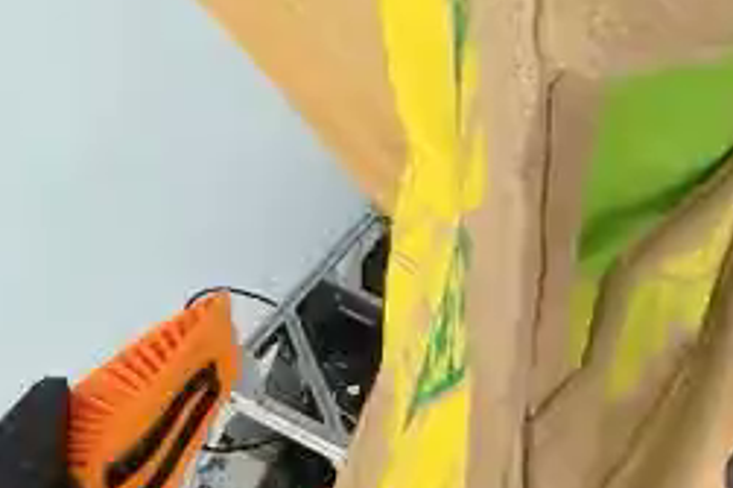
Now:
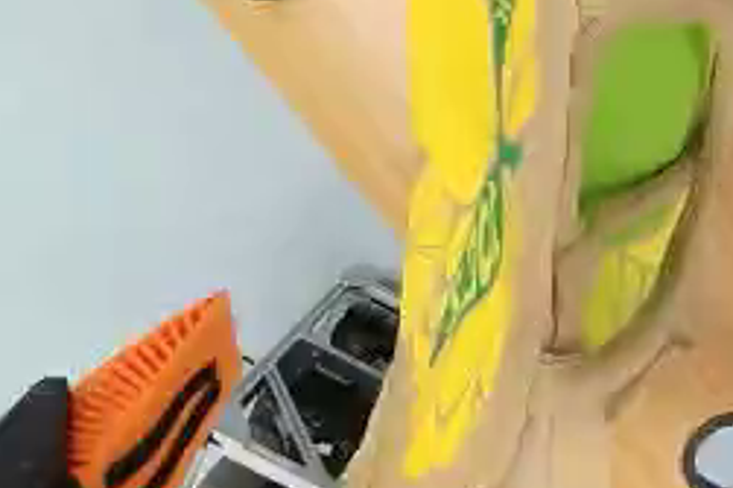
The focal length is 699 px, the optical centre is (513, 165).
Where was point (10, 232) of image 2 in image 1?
[38, 155]
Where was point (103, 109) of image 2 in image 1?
[115, 28]
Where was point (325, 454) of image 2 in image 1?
[350, 398]
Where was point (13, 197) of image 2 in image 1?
[37, 120]
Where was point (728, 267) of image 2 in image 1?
out of view
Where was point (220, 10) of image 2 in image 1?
out of view
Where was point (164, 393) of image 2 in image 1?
on the gripper
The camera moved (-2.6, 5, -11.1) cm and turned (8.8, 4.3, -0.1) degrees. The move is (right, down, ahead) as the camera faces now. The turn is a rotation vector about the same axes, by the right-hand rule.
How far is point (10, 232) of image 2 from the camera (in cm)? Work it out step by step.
Match in image 1: (38, 155)
Lens distortion: small
With the camera's turn undone = (38, 155) rotated by (-8.8, -4.3, 0.1) degrees = (-48, 265)
Disparity in x = -48 - 10 = -58 px
Pixels from centre = -48 - 513 = -561 px
Depth = (focal length * move right - pixels from centre * move ahead) / disparity = (699 * (-2.6) - (-561) * (-11.1)) / (-58) = (-1817.4 - 6227.1) / (-58) = -8044.5 / (-58) = 138.7 cm
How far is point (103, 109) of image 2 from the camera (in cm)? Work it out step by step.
Match in image 1: (115, 28)
Lens distortion: small
With the camera's turn undone = (115, 28) rotated by (-8.8, -4.3, 0.1) degrees = (51, 133)
Disparity in x = 51 - 103 = -52 px
Pixels from centre = 51 - 513 = -462 px
Depth = (focal length * move right - pixels from centre * move ahead) / disparity = (699 * (-2.6) - (-462) * (-11.1)) / (-52) = (-1817.4 - 5128.2) / (-52) = -6945.6 / (-52) = 133.6 cm
